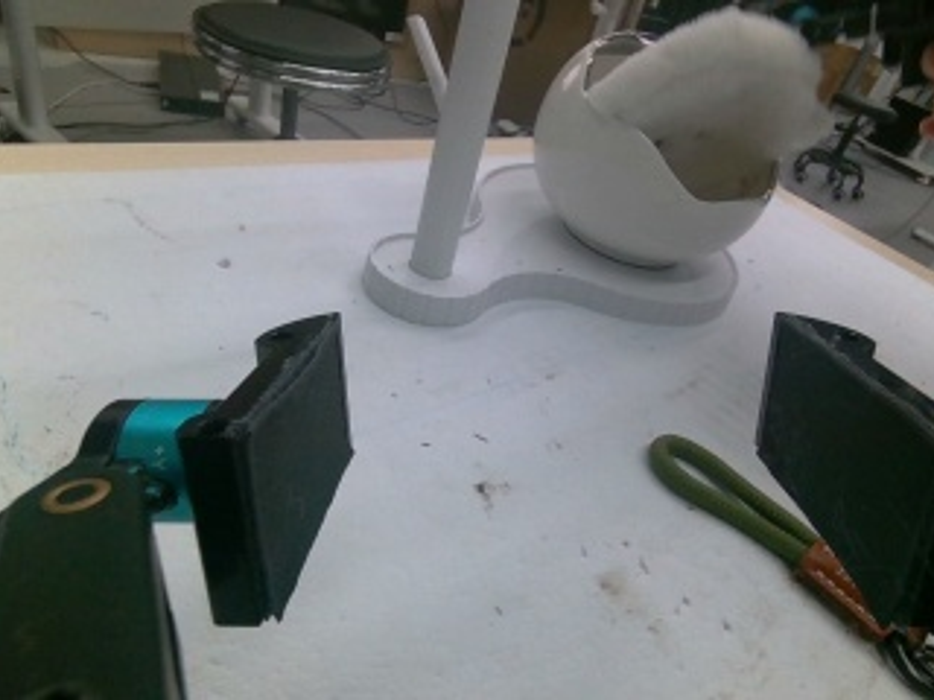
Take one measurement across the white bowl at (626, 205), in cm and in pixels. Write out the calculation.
Real span ≈ 12.3 cm
Edges: (554, 83), (725, 246)
Apparent span = √((725 − 554)² + (246 − 83)²) = 236 px
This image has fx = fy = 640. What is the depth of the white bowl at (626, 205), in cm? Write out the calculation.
Distance from the camera = focal length × real span ÷ apparent span = 640 × 12.3 ÷ 236 = 33.4 cm
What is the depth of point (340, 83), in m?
1.012
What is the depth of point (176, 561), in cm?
16.8
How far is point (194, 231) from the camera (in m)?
0.290
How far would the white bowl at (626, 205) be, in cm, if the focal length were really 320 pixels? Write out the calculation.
Distance from the camera = focal length × real span ÷ apparent span = 320 × 12.3 ÷ 236 = 16.7 cm
